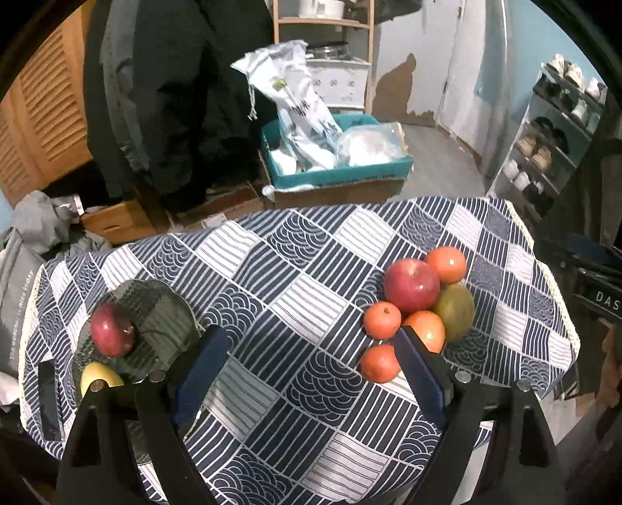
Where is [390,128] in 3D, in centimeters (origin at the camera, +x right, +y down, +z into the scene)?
(19.0, -31.4, 47.4)

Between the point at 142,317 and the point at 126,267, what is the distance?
9.7 cm

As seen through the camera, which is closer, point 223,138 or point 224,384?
point 224,384

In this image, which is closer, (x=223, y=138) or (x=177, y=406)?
(x=177, y=406)

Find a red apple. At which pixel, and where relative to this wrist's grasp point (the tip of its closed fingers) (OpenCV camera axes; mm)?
(113, 329), offset (-256, 54, 93)

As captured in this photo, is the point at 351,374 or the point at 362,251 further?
the point at 362,251

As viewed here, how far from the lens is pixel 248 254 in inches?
12.70

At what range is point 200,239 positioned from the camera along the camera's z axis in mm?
332

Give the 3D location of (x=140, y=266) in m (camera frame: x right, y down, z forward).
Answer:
(-0.277, 0.007, 0.321)

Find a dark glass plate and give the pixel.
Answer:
(163, 311)

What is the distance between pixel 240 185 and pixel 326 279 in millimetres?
572

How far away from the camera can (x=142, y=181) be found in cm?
51.9

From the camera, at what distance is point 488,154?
108.7cm

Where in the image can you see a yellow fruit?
(98, 370)

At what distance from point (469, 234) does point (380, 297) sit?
9.53 inches

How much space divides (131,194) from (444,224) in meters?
0.912

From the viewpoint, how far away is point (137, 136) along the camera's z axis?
390mm

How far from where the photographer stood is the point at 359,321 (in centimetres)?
29.7

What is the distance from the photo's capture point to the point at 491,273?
1.110 ft

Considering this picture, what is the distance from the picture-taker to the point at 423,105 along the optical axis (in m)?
1.393
